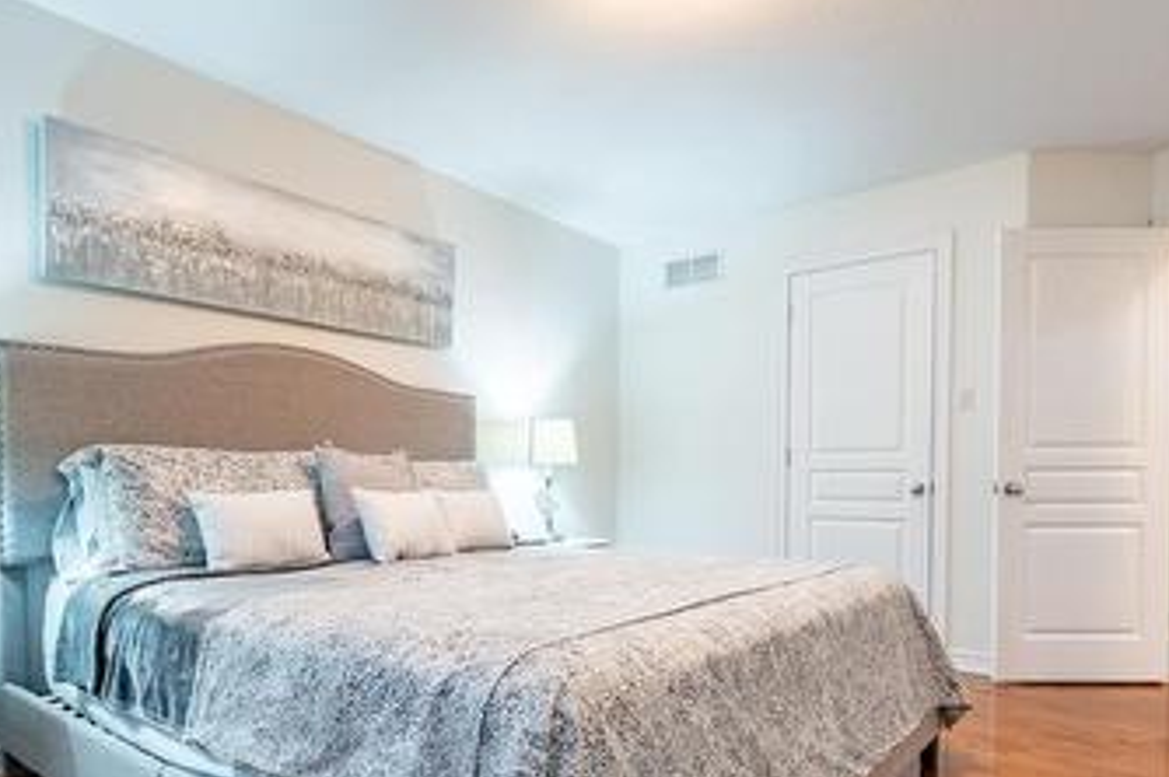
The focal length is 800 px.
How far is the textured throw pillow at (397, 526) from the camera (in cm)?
270.5
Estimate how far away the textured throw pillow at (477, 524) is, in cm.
307.4
